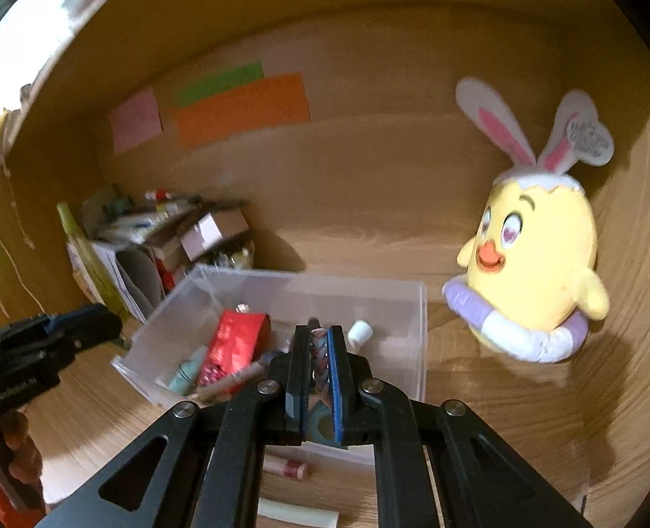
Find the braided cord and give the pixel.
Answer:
(318,349)

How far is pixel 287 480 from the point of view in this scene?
0.526ft

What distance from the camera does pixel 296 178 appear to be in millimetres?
330

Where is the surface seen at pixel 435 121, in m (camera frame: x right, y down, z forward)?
(0.122, -0.156, 0.246)

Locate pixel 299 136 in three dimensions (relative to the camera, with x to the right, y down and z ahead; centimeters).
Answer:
(-2.9, -15.4, 29.6)

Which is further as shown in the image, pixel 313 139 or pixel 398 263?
pixel 398 263

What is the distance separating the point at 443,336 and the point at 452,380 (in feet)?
0.191

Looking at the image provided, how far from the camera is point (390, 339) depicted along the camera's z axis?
273 mm

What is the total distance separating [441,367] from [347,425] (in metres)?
0.209

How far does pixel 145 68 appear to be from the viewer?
247 millimetres

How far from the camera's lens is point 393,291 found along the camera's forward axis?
0.803 feet

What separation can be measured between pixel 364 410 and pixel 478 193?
0.972 ft

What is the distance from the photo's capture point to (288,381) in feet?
0.265

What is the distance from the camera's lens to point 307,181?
328mm

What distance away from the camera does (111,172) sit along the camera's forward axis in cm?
39.1

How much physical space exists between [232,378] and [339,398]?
0.188 m

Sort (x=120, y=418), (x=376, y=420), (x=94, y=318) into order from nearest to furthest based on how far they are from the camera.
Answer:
1. (x=376, y=420)
2. (x=94, y=318)
3. (x=120, y=418)

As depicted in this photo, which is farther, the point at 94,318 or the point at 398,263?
the point at 398,263
